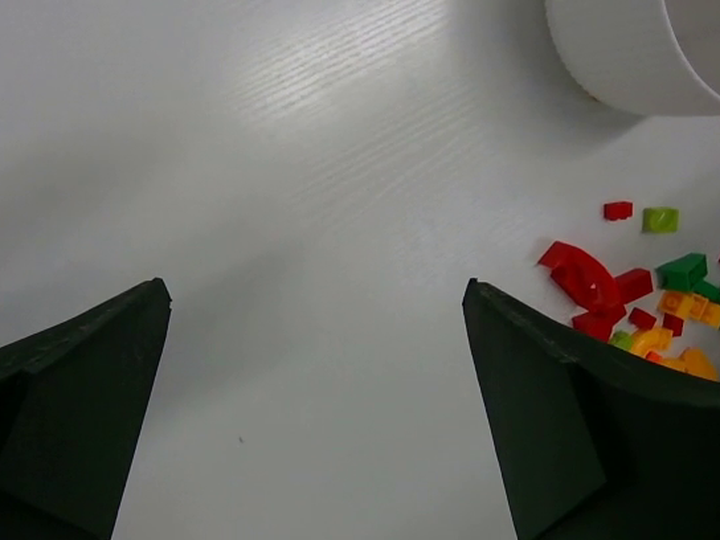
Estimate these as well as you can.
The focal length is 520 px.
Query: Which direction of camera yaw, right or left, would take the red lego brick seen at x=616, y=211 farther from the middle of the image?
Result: Left
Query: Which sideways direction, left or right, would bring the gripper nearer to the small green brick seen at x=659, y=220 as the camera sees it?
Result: Right
